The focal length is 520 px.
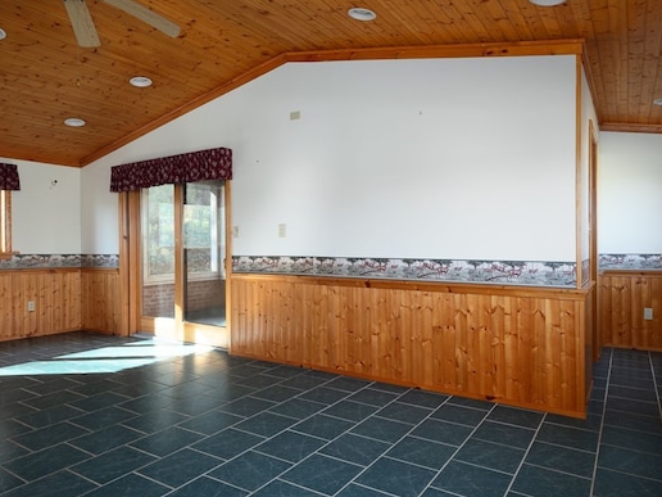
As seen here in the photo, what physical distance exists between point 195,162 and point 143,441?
10.7 feet

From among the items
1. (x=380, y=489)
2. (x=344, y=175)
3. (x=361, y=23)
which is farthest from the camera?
(x=344, y=175)

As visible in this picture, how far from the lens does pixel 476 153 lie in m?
3.98

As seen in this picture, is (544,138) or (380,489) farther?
(544,138)

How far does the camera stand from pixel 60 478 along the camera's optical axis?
2664mm

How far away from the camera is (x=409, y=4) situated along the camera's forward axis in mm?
3443

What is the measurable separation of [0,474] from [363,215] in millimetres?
3086

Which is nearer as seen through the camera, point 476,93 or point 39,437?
point 39,437

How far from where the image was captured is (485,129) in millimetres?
3942

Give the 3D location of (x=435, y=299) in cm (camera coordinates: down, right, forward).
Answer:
(41, 84, 415)

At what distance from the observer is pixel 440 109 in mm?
4144

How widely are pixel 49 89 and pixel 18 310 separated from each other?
2980 millimetres

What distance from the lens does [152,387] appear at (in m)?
4.27

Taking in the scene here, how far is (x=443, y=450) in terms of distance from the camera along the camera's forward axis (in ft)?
9.83

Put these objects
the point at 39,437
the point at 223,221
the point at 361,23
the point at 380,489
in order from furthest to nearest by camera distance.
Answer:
the point at 223,221, the point at 361,23, the point at 39,437, the point at 380,489

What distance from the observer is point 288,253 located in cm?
507

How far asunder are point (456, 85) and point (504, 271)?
4.97 ft

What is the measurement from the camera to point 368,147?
4525mm

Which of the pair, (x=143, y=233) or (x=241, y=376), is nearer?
(x=241, y=376)

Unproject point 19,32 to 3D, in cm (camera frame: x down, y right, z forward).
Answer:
(-167, -241, 400)

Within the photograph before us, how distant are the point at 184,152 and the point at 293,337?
8.35 feet

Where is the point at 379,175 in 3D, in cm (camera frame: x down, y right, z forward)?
(-63, 42, 446)

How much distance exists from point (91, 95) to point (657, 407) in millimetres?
5732
